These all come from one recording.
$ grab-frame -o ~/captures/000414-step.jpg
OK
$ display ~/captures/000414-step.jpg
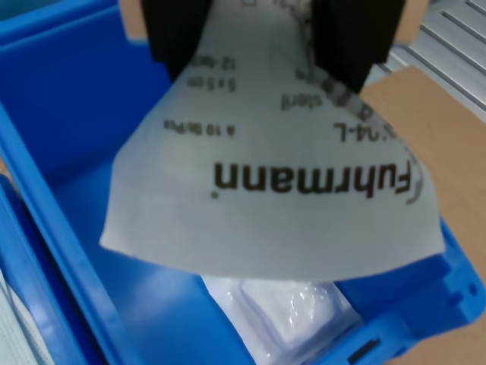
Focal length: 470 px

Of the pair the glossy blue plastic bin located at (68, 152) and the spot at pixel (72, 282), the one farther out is the glossy blue plastic bin located at (68, 152).
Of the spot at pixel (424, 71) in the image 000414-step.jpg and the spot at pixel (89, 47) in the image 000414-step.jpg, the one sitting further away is the spot at pixel (424, 71) in the image 000414-step.jpg.
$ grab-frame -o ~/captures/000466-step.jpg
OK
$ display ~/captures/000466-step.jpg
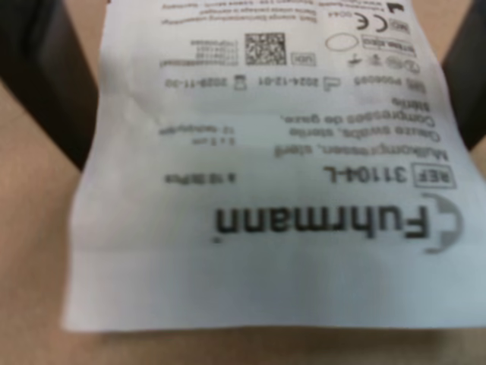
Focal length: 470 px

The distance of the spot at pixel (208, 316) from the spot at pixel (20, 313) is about 1.7 inches.
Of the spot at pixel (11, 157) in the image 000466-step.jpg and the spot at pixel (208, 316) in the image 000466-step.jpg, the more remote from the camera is the spot at pixel (11, 157) in the image 000466-step.jpg.
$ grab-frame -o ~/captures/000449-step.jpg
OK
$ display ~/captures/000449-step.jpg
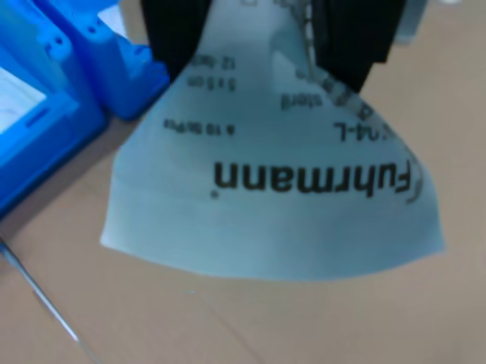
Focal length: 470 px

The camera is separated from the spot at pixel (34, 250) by 14.0 inches.
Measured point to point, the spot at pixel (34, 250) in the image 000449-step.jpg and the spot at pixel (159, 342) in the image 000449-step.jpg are 4.9 inches apart.
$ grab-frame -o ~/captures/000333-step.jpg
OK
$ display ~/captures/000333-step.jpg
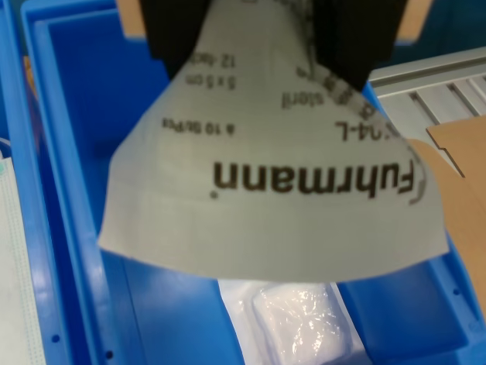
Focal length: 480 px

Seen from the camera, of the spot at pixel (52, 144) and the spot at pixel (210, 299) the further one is the spot at pixel (210, 299).
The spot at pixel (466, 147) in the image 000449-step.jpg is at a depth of 14.5 inches.
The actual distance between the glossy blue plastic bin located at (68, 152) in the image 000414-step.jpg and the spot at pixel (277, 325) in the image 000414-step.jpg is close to 7.0 inches.
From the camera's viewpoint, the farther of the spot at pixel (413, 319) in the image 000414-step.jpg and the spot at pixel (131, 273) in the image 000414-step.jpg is the spot at pixel (131, 273) in the image 000414-step.jpg.
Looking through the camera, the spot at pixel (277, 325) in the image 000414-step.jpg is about 10.7 inches away.
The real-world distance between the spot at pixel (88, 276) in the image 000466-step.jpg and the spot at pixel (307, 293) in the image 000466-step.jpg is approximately 1.5 inches.
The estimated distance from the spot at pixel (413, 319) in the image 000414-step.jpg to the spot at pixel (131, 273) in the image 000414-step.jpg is 6.8 inches.
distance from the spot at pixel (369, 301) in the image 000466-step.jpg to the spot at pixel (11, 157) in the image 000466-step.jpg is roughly 3.7 inches
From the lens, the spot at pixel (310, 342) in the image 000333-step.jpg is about 10.5 inches away.
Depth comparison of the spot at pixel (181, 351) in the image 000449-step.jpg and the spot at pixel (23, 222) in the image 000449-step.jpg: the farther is the spot at pixel (23, 222) in the image 000449-step.jpg.
